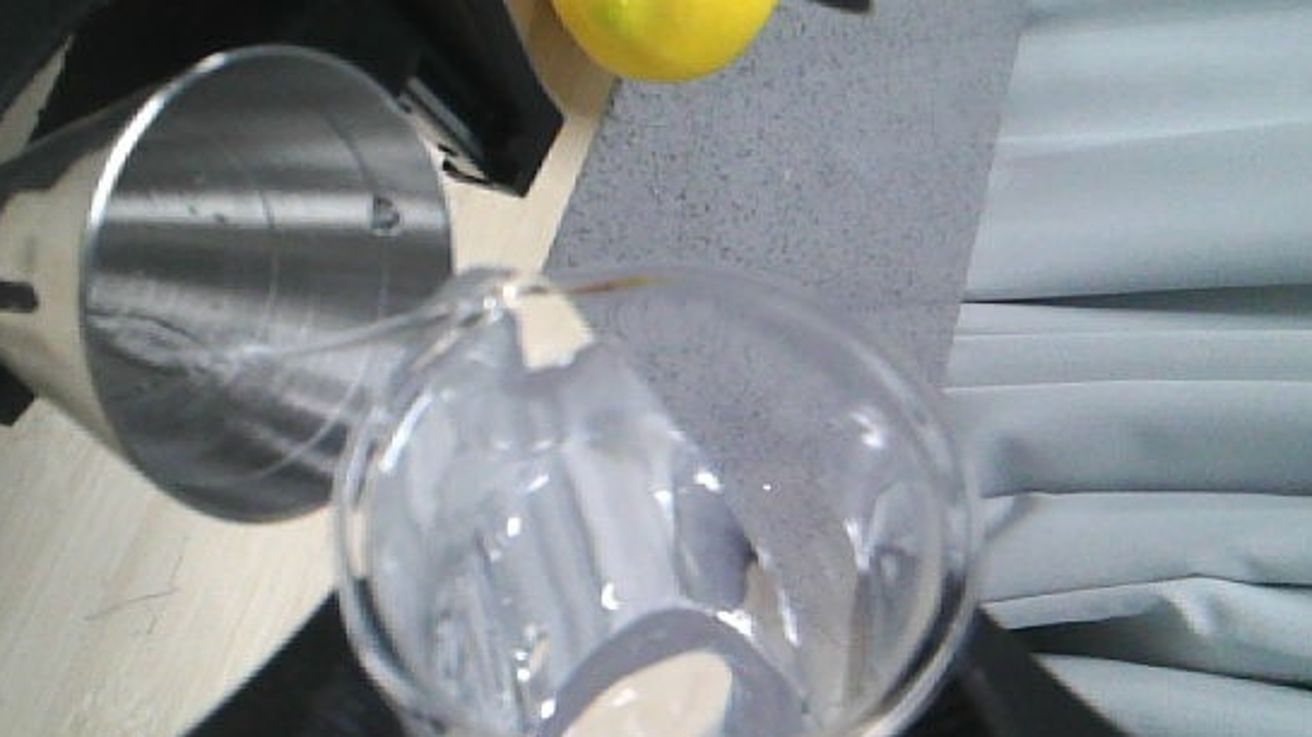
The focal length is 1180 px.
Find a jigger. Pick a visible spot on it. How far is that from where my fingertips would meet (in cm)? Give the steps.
Where the fingertips would meet: pixel (663, 640), depth: about 11.7 cm
Jigger: pixel (152, 266), depth: about 12.3 cm
Ahead = object depth - fingertip depth = 12.3 - 11.7 = 0.6 cm
Right of the fingertips: about -5.3 cm
Down from the fingertips: about -3.7 cm
Straight-line distance = sqrt(ahead^2 + right^2 + down^2) = sqrt(0.6^2 + (-5.3)^2 + (-3.7)^2) = 6.5 cm
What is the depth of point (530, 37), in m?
0.328
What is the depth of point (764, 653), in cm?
12.6
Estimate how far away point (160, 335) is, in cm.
12.2
